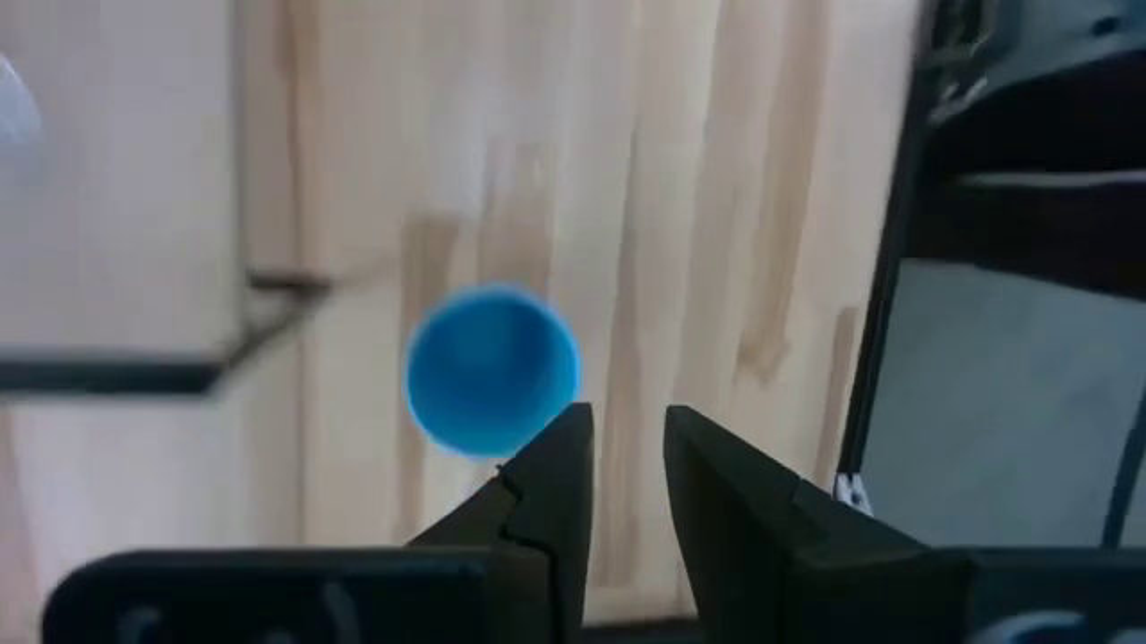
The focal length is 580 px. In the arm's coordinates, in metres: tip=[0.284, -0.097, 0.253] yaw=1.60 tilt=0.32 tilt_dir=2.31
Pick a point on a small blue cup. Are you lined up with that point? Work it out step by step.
Small blue cup: pixel (493, 372)
Going straight down, the gripper lands at: (496, 302)
Gap right in the image ≈ -0.006 m
Gap up in the image ≈ -0.035 m
Image right, in the arm's axes = (cos(yaw), sin(yaw)) = (cos(1.60), sin(1.60)) = (-0.029, 1.000)
Image up, in the arm's axes = (-sin(yaw), cos(yaw)) = (-1.000, -0.029)
Move = gap right × image right + gap up × image up = -0.006 × (-0.029, 1.000) + (-0.035) × (-1.000, -0.029) = (0.035, -0.005) m
New position = tip + move = (0.284, -0.097) + (0.035, -0.005) = (0.319, -0.102) m
Distance to move = √(0.035² + (-0.005)²) = 0.035 m
Lined up (within 0.02 m)? 0.035 ≥ 0.02, so no
